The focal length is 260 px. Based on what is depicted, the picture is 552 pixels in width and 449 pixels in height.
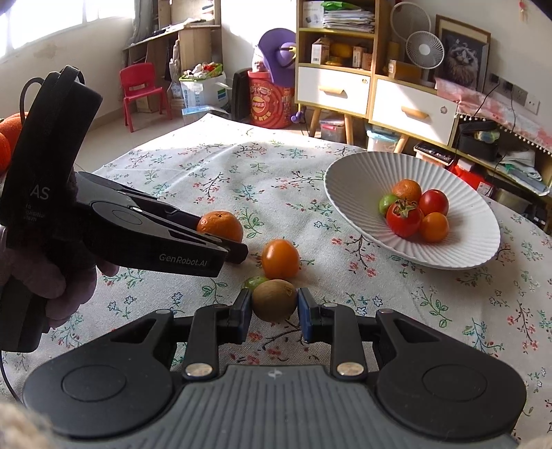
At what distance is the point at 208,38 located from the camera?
4.715 ft

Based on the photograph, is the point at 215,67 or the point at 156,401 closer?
the point at 156,401

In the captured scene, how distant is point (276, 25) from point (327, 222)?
1.531 meters

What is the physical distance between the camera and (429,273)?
0.694 ft

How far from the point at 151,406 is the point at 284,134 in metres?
0.480

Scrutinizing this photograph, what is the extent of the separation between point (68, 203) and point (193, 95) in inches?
65.89

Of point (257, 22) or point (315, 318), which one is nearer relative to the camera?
point (315, 318)

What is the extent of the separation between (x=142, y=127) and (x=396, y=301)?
198.4cm

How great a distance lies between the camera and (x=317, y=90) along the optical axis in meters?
1.070

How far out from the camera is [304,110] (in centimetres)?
124.3

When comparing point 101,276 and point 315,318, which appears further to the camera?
point 101,276

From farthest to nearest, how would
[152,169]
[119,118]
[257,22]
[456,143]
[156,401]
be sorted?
[119,118] > [257,22] > [456,143] > [152,169] > [156,401]

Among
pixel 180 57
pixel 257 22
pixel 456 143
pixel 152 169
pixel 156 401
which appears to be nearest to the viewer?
pixel 156 401

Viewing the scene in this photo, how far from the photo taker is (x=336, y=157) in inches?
14.91

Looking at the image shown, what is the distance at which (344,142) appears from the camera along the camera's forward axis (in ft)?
4.003

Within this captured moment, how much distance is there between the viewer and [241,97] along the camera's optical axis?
133.1 centimetres

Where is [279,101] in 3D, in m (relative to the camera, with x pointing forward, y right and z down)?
(1.303, 0.032, -0.747)

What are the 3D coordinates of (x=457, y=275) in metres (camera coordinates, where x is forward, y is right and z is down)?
(0.206, 0.183, 0.040)

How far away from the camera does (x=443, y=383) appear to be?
0.143 ft

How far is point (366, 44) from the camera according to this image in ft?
3.026

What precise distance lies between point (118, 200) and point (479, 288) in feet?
1.016

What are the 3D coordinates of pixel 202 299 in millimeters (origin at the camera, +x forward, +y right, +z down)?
(200, -58, 53)
